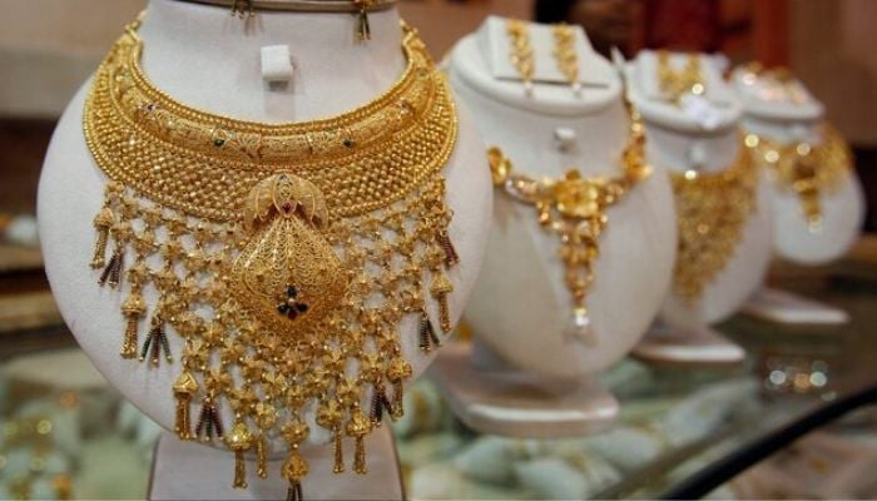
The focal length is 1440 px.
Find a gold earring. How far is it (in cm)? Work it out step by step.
Pixel: (521, 51)
Edges: (515, 19), (530, 94)
Apparent size = √((530 − 515)² + (94 − 19)²) = 76 px
True size ≈ 4.7 cm
Depth = focal length × true size / apparent size = 1440 × 4.7 / 76 = 89.1 cm
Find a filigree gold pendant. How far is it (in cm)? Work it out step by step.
Pixel: (287, 256)
Edges: (282, 173), (293, 333)
Apparent size = √((293 − 282)² + (333 − 173)²) = 160 px
True size ≈ 7.3 cm
Depth = focal length × true size / apparent size = 1440 × 7.3 / 160 = 65.7 cm
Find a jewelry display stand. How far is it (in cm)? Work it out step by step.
Pixel: (530, 251)
Edges: (549, 29), (553, 435)
Apparent size = √((553 − 549)² + (435 − 29)²) = 406 px
True size ≈ 24.6 cm
Depth = focal length × true size / apparent size = 1440 × 24.6 / 406 = 87.3 cm
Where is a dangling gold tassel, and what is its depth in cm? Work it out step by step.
Pixel: (183, 403)
Edges: (182, 439), (186, 371)
Apparent size = √((186 − 182)² + (439 − 371)²) = 68 px
True size ≈ 3.1 cm
Depth = focal length × true size / apparent size = 1440 × 3.1 / 68 = 65.6 cm
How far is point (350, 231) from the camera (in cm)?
67.5
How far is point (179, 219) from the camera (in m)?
0.661
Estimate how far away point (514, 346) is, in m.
0.868
